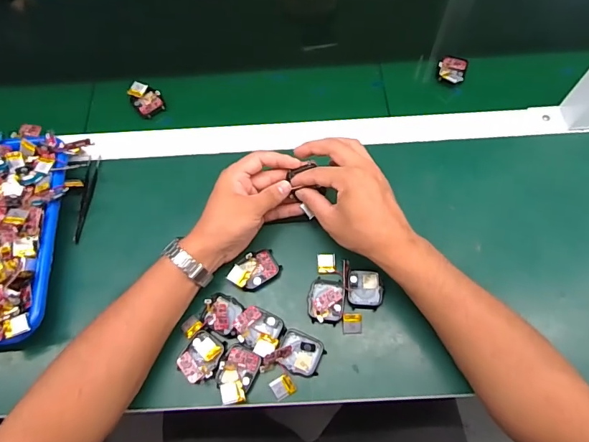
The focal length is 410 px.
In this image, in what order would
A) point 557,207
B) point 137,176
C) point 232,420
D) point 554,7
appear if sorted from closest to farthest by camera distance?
1. point 557,207
2. point 137,176
3. point 232,420
4. point 554,7

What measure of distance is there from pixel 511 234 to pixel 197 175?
1.297ft

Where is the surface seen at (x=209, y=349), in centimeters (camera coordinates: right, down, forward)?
(-8.7, 13.1, 41.5)

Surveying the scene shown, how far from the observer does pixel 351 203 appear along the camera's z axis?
377 millimetres

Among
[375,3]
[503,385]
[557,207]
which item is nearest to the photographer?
[503,385]

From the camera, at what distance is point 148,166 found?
1.768ft

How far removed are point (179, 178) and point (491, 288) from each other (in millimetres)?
405

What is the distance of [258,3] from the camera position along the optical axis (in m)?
1.135

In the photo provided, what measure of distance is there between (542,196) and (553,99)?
152 mm

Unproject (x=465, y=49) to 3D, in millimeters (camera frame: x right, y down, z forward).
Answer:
(367, -369, 875)

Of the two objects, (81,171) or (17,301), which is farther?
(81,171)

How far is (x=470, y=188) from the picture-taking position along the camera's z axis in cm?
48.7

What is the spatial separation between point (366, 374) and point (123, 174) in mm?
380

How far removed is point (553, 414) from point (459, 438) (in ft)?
1.136

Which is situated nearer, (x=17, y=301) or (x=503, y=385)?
(x=503, y=385)

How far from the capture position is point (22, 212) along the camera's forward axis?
44.3 cm

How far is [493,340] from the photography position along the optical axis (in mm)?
350

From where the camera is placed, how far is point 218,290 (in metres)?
0.443

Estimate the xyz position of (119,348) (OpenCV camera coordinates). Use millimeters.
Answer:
(-159, 116, 371)

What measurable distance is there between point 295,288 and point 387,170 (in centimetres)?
18.8

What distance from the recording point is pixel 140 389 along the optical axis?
15.66 inches

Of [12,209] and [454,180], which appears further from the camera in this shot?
[454,180]

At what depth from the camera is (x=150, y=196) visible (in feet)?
1.758
